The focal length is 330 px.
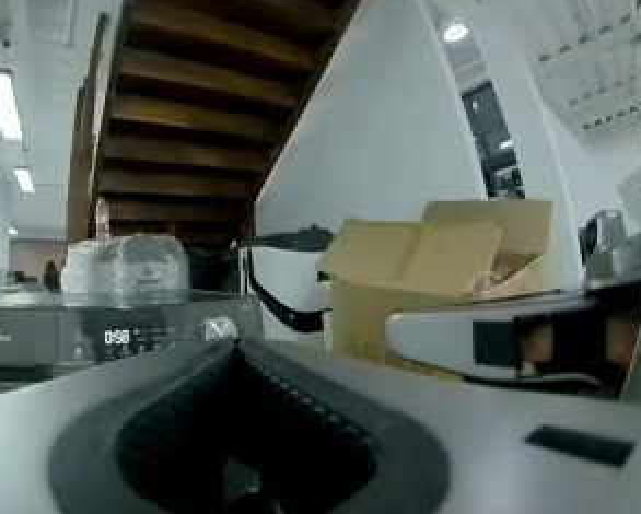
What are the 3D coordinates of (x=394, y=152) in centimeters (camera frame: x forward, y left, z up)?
(168.2, -40.1, 52.7)

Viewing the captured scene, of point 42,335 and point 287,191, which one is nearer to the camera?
point 42,335

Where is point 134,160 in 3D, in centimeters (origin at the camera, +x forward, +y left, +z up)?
(165.5, 108.2, 54.4)

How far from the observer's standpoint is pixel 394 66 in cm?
159.5

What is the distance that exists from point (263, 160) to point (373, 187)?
882 millimetres

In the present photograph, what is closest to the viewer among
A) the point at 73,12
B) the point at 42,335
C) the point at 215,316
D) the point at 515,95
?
the point at 42,335

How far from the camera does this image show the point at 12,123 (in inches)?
69.63

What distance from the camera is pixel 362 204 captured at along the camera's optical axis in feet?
6.11

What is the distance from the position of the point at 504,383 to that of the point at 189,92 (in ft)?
6.30

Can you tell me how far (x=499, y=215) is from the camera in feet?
4.19

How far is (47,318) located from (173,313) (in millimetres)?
213

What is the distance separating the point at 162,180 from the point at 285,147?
34.97 inches

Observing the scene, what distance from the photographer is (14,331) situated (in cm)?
37.6

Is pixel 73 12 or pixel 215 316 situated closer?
pixel 215 316

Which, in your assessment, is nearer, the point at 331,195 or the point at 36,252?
the point at 331,195

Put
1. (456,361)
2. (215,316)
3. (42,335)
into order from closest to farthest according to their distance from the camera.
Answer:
(456,361) → (42,335) → (215,316)

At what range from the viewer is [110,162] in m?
1.69

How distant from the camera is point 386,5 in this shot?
1547 mm

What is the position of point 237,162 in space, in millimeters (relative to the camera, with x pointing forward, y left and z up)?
(2113, 551, 634)

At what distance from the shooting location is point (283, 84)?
1.86m

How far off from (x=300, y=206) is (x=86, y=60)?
176.8cm

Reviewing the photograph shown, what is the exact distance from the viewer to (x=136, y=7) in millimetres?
1037

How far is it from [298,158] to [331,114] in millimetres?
385
